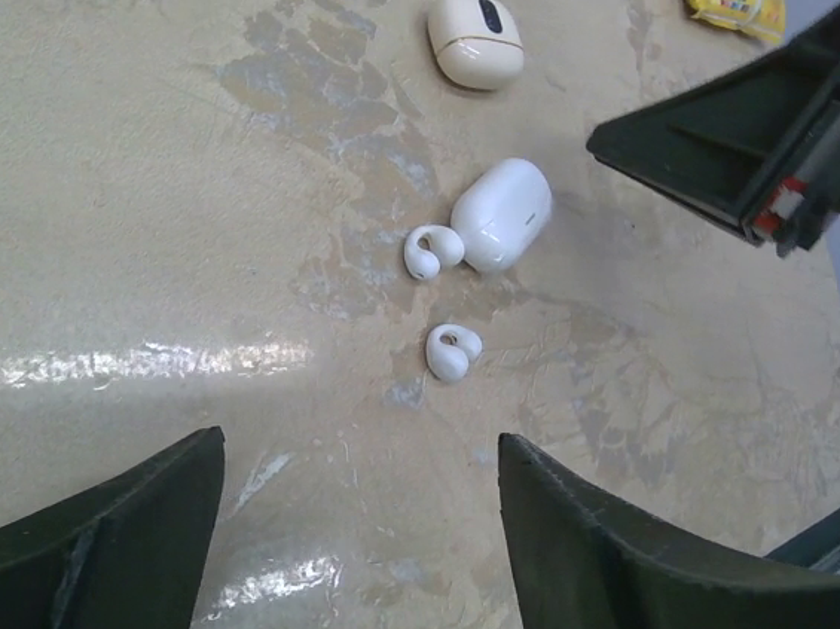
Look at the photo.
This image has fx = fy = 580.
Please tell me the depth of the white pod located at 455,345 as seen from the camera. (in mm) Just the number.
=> 251
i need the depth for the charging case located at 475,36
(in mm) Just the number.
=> 271
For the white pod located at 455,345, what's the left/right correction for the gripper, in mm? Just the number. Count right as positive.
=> 37
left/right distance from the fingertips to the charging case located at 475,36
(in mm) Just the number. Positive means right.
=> 50
